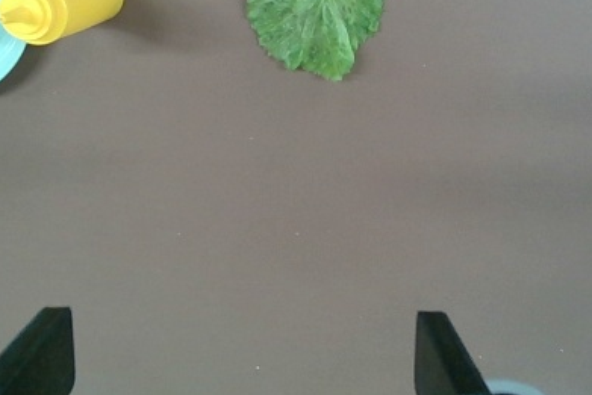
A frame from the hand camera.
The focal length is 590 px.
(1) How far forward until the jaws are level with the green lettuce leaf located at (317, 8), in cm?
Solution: About 37.2 cm
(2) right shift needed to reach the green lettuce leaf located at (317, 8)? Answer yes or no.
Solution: Yes
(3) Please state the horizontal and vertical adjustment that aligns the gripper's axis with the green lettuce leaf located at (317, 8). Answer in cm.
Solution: Right: 4.0 cm, then up: 11.1 cm
